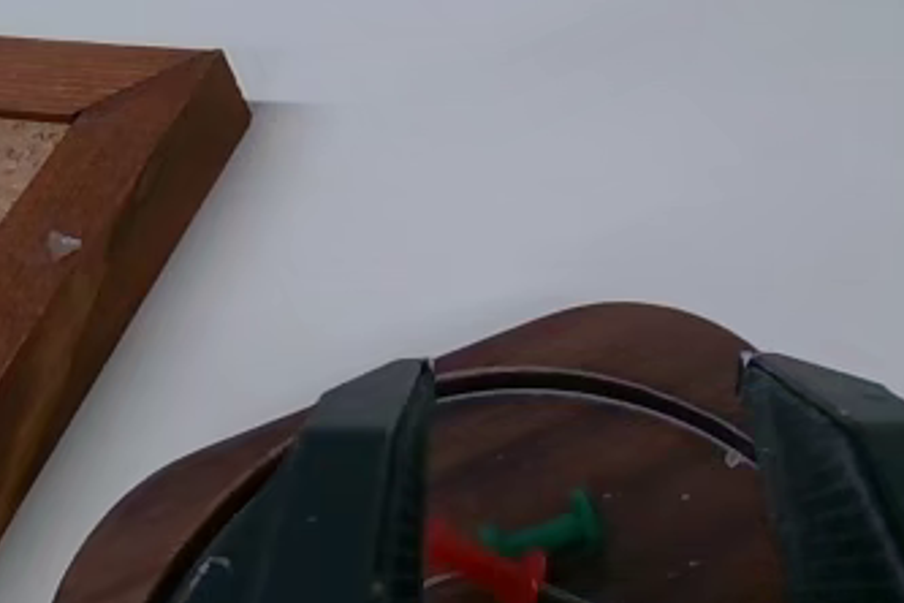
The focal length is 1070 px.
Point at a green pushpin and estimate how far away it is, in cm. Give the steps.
Location: (576, 528)
Opposite edges: (501, 554), (596, 514)
Size in the image = √((596 − 501)² + (554 − 514)²) = 103 px
Actual size ≈ 1.2 cm
Distance from the camera = focal length × actual size / size in the image = 1070 × 1.2 / 103 = 12.5 cm
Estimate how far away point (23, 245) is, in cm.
16.6
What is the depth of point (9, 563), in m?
0.14
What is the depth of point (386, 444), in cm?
7.7
